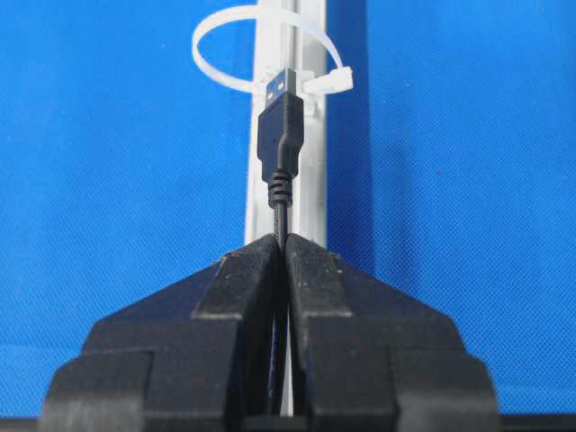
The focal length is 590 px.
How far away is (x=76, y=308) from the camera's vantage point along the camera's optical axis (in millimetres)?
222

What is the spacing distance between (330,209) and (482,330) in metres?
0.077

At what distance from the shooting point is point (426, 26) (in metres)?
0.286

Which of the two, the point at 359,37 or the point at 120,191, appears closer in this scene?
the point at 120,191

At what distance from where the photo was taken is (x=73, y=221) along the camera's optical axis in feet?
0.773

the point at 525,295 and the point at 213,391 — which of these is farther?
the point at 525,295

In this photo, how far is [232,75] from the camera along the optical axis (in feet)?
0.877

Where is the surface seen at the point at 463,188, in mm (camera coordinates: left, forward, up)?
(-77, 253, 15)

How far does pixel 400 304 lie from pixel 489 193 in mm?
180

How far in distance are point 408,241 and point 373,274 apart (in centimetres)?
2.1

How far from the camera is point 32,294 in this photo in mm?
223

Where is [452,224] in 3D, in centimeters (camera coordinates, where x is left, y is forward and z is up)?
(-7.1, 24.6, 0.0)

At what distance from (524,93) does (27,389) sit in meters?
0.246

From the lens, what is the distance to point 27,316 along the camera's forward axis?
0.220m

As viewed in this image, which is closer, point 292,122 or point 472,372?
point 472,372

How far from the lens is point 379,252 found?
9.38 inches

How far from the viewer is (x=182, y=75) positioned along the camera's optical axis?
26.6 centimetres

